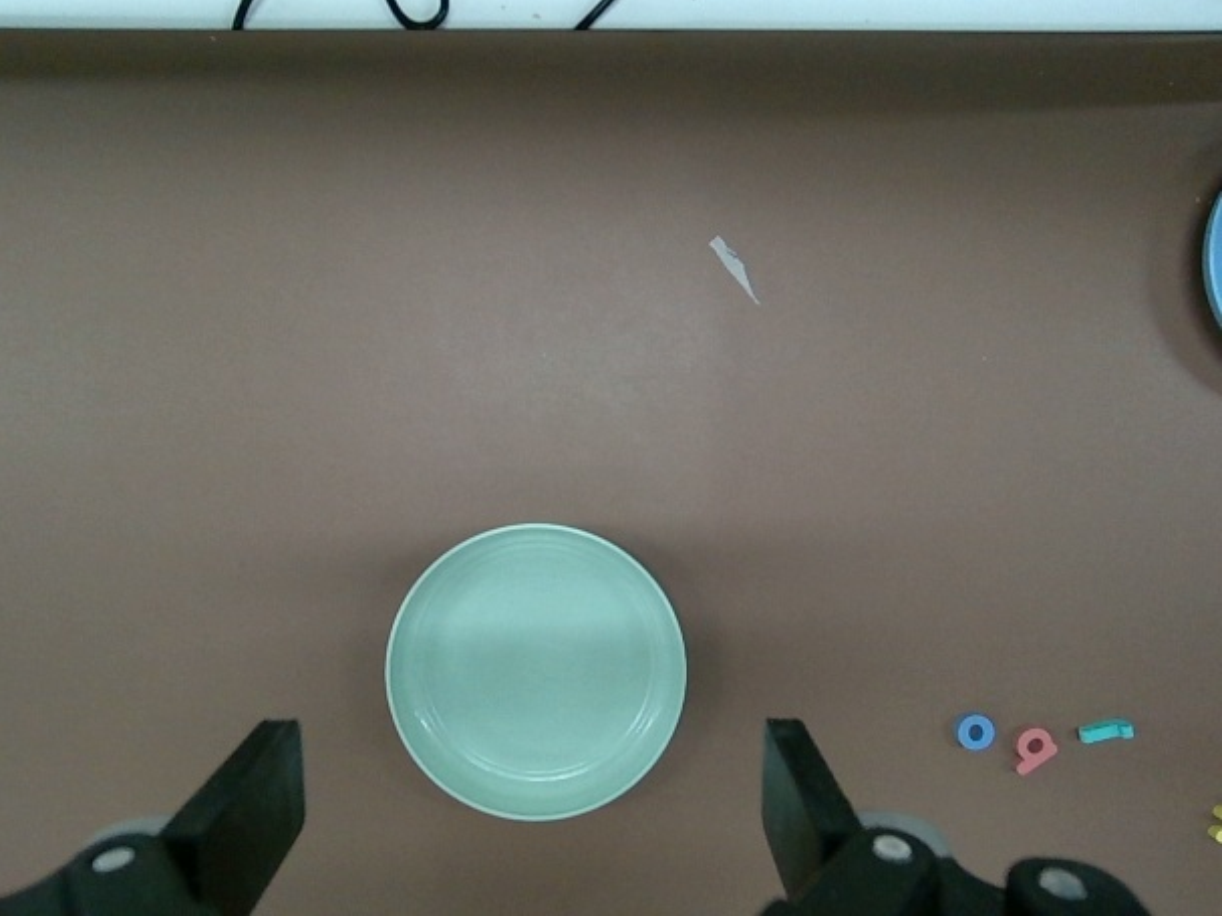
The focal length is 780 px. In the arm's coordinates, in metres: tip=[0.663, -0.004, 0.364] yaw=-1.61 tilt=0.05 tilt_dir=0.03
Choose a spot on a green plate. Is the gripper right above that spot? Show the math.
Green plate: at (534, 659)
Going straight down, the gripper lands at: (572, 509)
Gap right in the picture ≈ -0.028 m
Gap up in the picture ≈ -0.101 m
Picture right, in the arm's axes = (cos(yaw), sin(yaw)) = (cos(-1.61), sin(-1.61)) = (-0.039, -0.999)
Picture up, in the arm's axes = (-sin(yaw), cos(yaw)) = (0.999, -0.039)
Move = gap right × picture right + gap up × picture up = -0.028 × (-0.039, -0.999) + (-0.101) × (0.999, -0.039) = (-0.100, 0.032) m
Target = tip + move = (0.663, -0.004) + (-0.100, 0.032) = (0.563, 0.028) m
Length of the move = √((-0.100)² + 0.032²) = 0.105 m
Lined up (within 0.02 m)? 0.105 ≥ 0.02, so no
